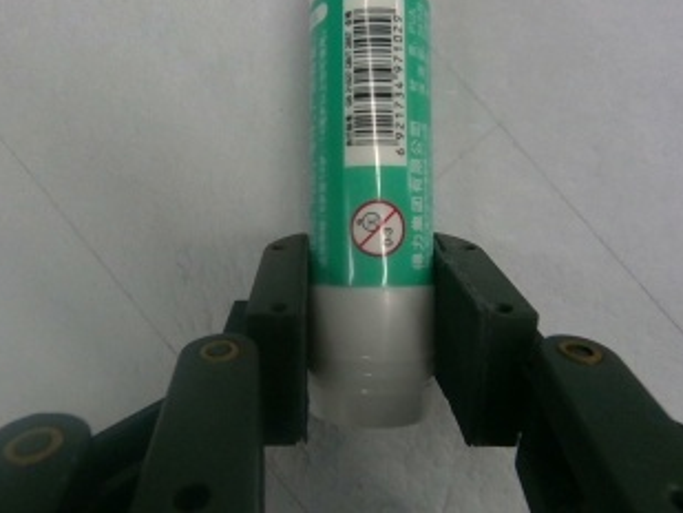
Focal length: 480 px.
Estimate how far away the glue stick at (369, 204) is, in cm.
8.0
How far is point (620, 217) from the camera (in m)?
0.109
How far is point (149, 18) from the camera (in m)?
0.113
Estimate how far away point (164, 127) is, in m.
0.112
